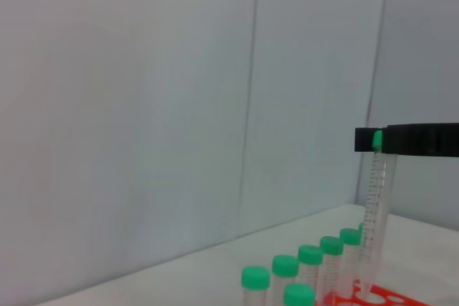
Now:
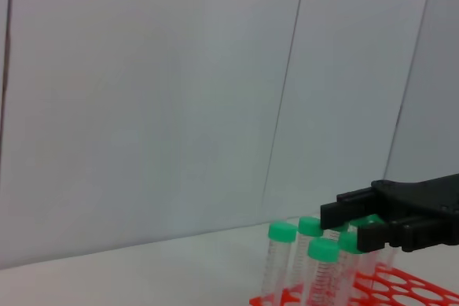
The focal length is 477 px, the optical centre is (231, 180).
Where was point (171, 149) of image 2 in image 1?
[139, 177]
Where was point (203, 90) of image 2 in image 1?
[166, 114]
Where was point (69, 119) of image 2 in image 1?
[27, 164]
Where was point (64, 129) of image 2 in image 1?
[22, 176]
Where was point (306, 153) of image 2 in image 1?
[278, 160]
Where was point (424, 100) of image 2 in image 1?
[391, 92]
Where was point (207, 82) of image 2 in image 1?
[170, 105]
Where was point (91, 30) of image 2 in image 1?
[41, 71]
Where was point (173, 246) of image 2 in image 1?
[150, 276]
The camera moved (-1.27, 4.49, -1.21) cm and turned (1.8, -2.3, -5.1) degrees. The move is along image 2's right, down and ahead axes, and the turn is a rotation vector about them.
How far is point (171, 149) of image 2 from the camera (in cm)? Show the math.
Same point in image 1: (139, 177)
Lens distortion: small
Without the rotation = (139, 177) rotated by (-1.8, 2.3, 5.1) degrees = (159, 185)
Shift in y = 185 - 149 = 36 px
Pixels from centre = 185 - 180 = 5 px
Depth = (focal length * move down - pixels from centre * move ahead) / shift = (477 * 4.49 - 5 * (-1.21)) / 36 = (2141.73 - (-6.05)) / 36 = 2147.78 / 36 = 59.7 cm
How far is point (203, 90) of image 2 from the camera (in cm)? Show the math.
Same point in image 1: (166, 114)
Lens distortion: small
Without the rotation = (166, 114) rotated by (-1.8, 2.3, 5.1) degrees = (191, 125)
Shift in y = 125 - 90 = 35 px
Pixels from centre = 125 - 180 = -55 px
Depth = (focal length * move down - pixels from centre * move ahead) / shift = (477 * 4.49 - (-55) * (-1.21)) / 35 = (2141.73 - 66.55) / 35 = 2075.18 / 35 = 59.3 cm
